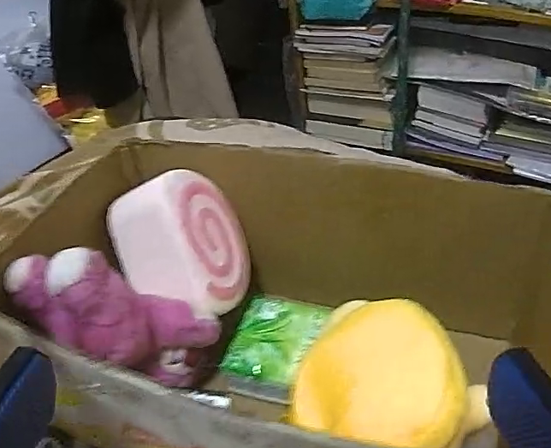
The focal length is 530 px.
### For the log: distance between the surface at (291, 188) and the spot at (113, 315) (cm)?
About 11.7 cm apart.

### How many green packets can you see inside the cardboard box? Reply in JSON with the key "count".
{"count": 1}

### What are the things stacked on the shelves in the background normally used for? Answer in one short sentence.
They are books and papers, normally used for reading.

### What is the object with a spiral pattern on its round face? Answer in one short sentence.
It is a soft plush shaped like a swirled roll.

